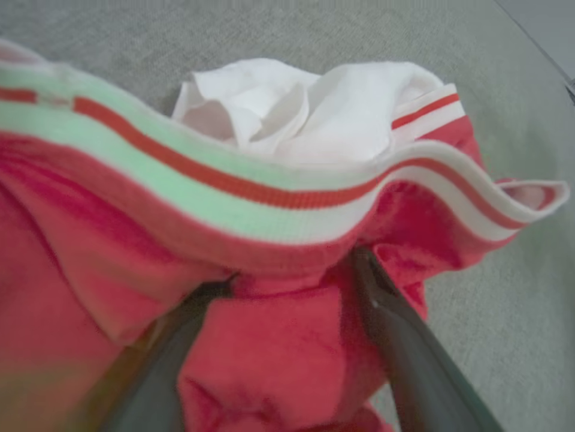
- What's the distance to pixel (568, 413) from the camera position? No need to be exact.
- It's roughly 15 cm from the lens.
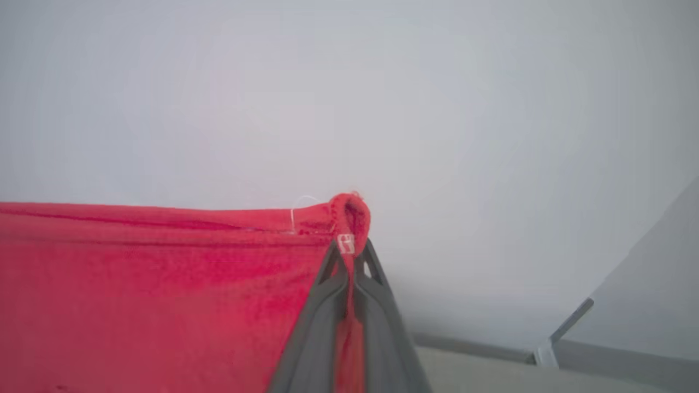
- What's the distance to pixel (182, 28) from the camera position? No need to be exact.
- It's roughly 27 cm from the lens.
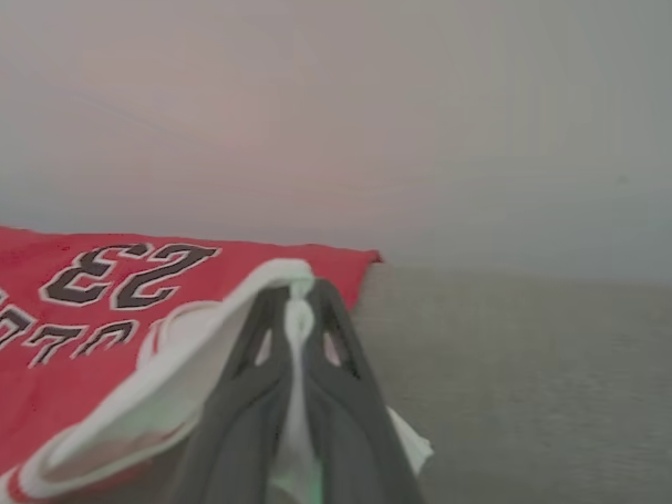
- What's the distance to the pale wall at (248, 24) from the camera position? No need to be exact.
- It's roughly 35 cm from the lens.
